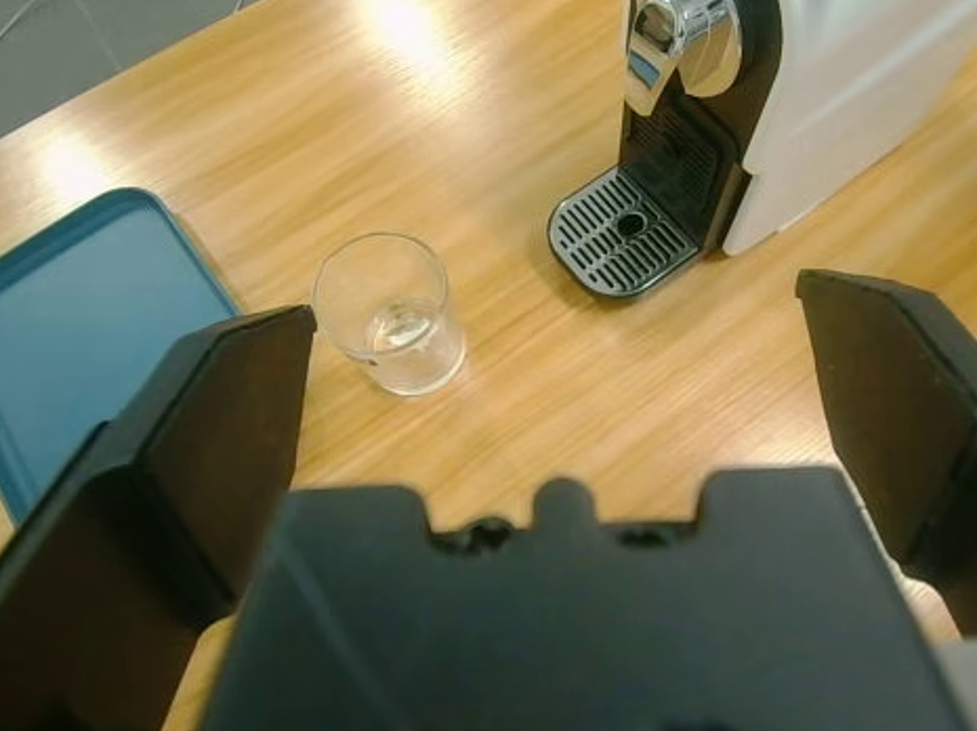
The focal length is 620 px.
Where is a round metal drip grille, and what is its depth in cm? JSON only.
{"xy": [612, 238], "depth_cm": 40.3}
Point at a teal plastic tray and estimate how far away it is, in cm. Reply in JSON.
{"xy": [49, 339], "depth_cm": 41.2}
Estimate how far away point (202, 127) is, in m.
0.472
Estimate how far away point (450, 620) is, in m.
0.047
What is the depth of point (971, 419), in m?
0.074
